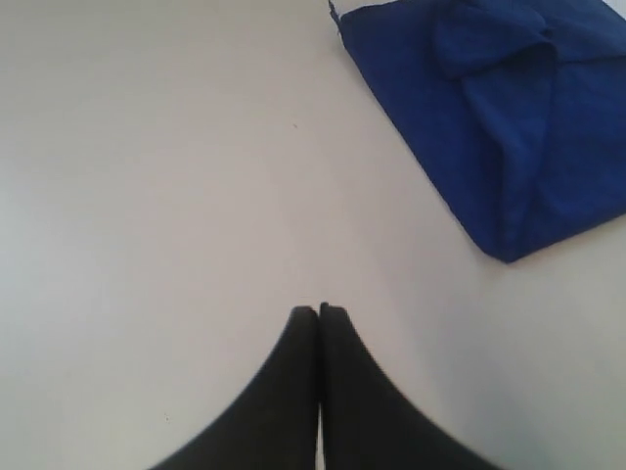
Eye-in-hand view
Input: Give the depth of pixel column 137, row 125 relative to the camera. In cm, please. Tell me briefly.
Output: Seen from the camera, pixel column 137, row 125 lies at a depth of 47.4 centimeters.
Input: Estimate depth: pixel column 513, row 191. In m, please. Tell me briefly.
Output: The z-distance from the camera to pixel column 513, row 191 is 0.411 meters.
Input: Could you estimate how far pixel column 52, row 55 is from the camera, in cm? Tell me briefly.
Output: From the lens, pixel column 52, row 55 is about 53.1 centimeters away.
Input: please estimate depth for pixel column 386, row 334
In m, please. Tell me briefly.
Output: Pixel column 386, row 334 appears at a camera distance of 0.353 meters.
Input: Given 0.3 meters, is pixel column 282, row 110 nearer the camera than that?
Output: No
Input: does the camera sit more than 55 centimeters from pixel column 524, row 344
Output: No
